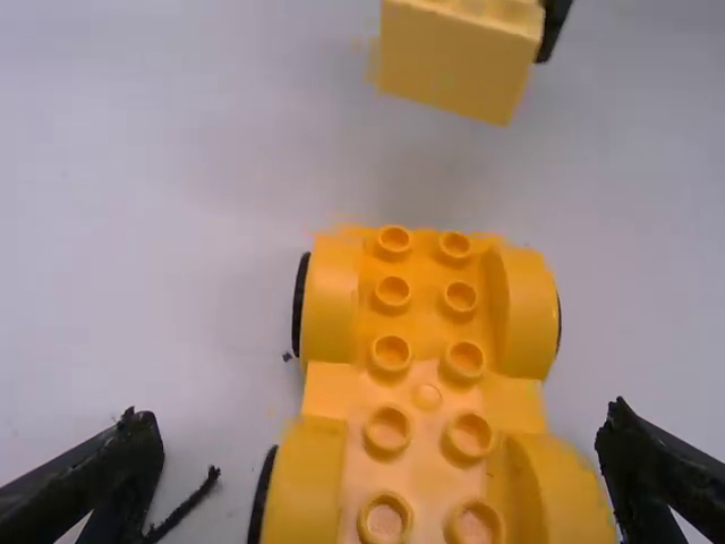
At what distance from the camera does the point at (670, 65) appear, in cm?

Approx. 25 cm

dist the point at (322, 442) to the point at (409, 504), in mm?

Approx. 19 mm

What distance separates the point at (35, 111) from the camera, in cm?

Approx. 17 cm

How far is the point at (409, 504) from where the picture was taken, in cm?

Approx. 8 cm

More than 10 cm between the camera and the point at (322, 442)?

No

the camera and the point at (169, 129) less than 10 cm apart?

No

